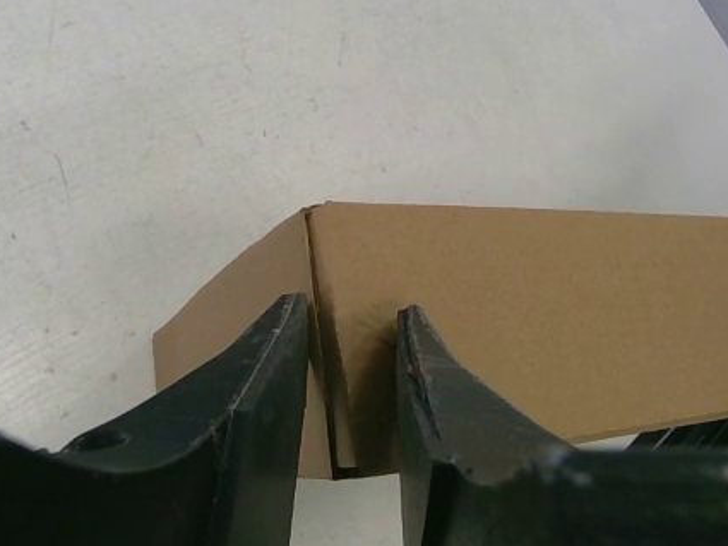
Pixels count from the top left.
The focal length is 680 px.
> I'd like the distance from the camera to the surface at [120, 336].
302 millimeters
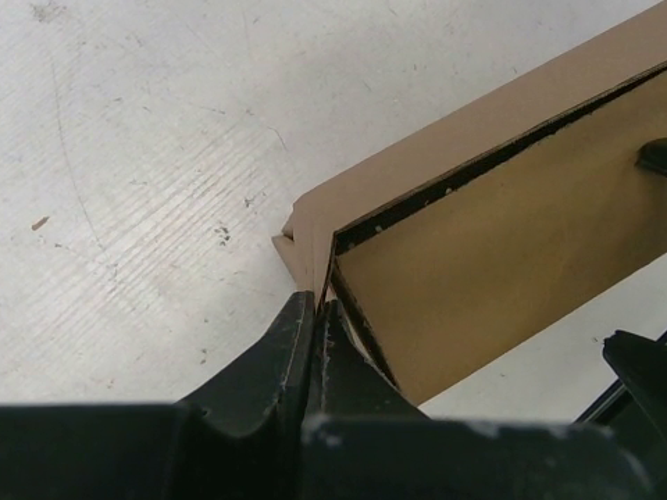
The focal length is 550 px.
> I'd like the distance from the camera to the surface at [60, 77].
332 millimeters
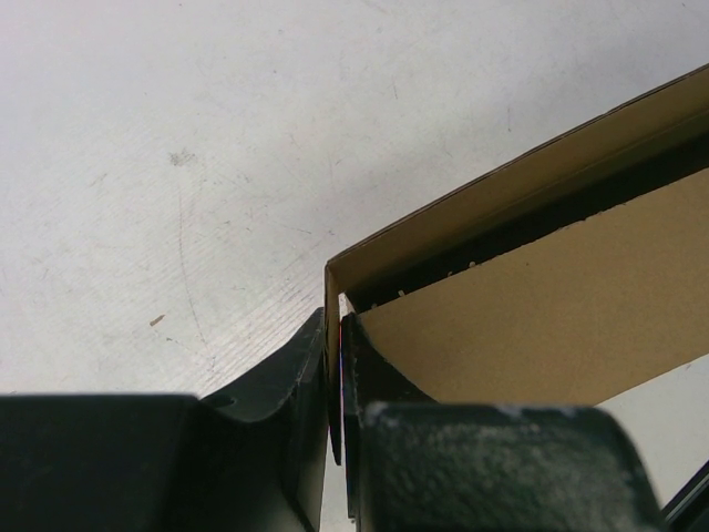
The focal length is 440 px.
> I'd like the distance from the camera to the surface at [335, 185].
348 millimeters
